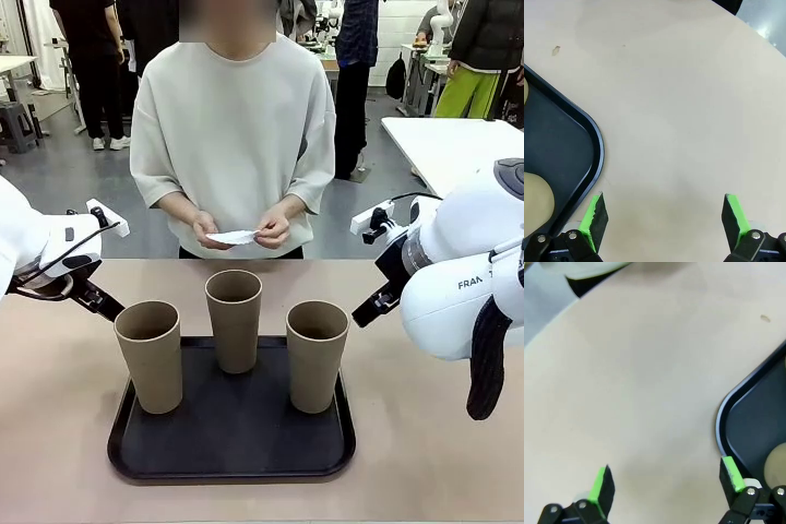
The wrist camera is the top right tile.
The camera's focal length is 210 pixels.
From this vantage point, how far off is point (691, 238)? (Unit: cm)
23.6 centimeters
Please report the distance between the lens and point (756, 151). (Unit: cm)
26.8 centimeters
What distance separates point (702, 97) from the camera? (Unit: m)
0.274 meters
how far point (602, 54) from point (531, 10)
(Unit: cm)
17.1 centimeters
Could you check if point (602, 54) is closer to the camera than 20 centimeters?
no
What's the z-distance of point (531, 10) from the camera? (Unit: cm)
27.8 centimeters
